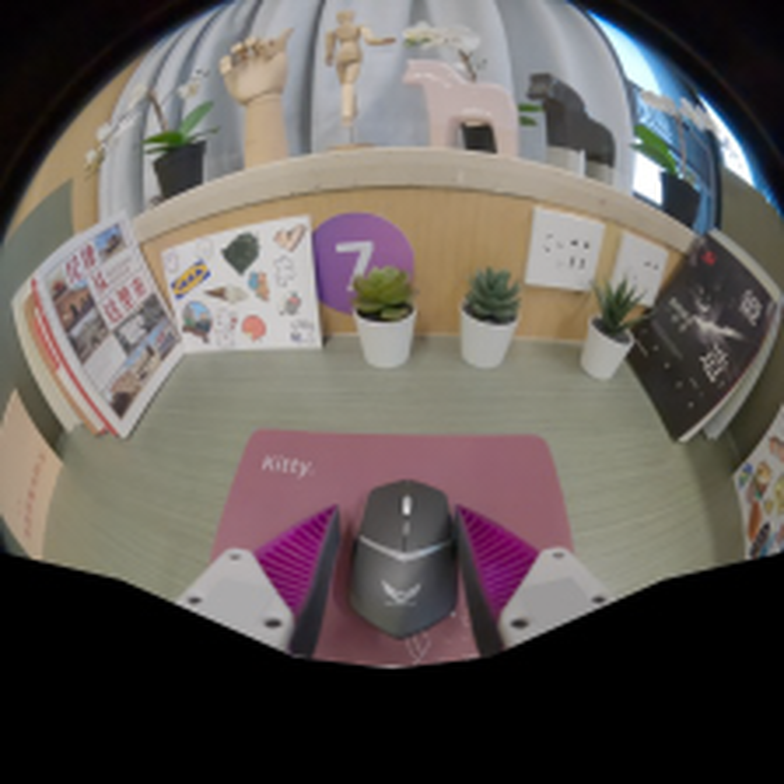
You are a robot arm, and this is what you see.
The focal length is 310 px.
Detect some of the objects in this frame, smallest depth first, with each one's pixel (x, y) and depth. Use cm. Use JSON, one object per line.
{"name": "pink mouse pad", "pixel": [285, 477], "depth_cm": 22.6}
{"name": "small potted succulent", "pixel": [607, 341], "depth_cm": 26.2}
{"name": "small potted succulent", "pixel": [491, 302], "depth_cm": 26.9}
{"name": "small potted succulent", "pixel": [383, 299], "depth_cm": 27.6}
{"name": "purple round sign", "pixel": [348, 246], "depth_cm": 28.6}
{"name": "white magazine", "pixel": [250, 285], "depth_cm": 30.5}

